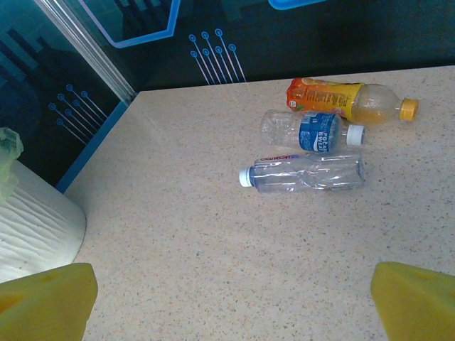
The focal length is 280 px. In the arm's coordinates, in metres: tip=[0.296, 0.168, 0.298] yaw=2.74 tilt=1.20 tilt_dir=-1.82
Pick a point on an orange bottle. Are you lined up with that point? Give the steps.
Orange bottle: at (341, 98)
Going straight down, the gripper lands: below the picture
Error right in the picture: about 0.103 m
Error up in the picture: about 0.345 m
Picture right, in the arm's axes = (cos(yaw), sin(yaw)) = (cos(2.74), sin(2.74)) = (-0.920, 0.391)
Picture up, in the arm's axes = (-sin(yaw), cos(yaw)) = (-0.391, -0.920)
Move = error right * picture right + error up * picture up = 0.103 * (-0.920, 0.391) + 0.345 * (-0.391, -0.920) = (-0.230, -0.277) m
Target = tip + move = (0.296, 0.168) + (-0.230, -0.277) = (0.066, -0.109) m
Length of the move = sqrt((-0.230)^2 + (-0.277)^2) = 0.360 m
Lined up (within 0.02 m)? 0.360 >= 0.02, so no
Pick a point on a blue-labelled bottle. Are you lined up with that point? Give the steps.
Blue-labelled bottle: at (309, 131)
Going straight down, the gripper lands: below the picture
Error right in the picture: about 0.041 m
Error up in the picture: about 0.291 m
Picture right, in the arm's axes = (cos(yaw), sin(yaw)) = (cos(2.74), sin(2.74)) = (-0.920, 0.391)
Picture up, in the arm's axes = (-sin(yaw), cos(yaw)) = (-0.391, -0.920)
Move = error right * picture right + error up * picture up = 0.041 * (-0.920, 0.391) + 0.291 * (-0.391, -0.920) = (-0.152, -0.252) m
Target = tip + move = (0.296, 0.168) + (-0.152, -0.252) = (0.144, -0.084) m
Length of the move = sqrt((-0.152)^2 + (-0.252)^2) = 0.294 m
Lined up (within 0.02 m)? 0.294 >= 0.02, so no
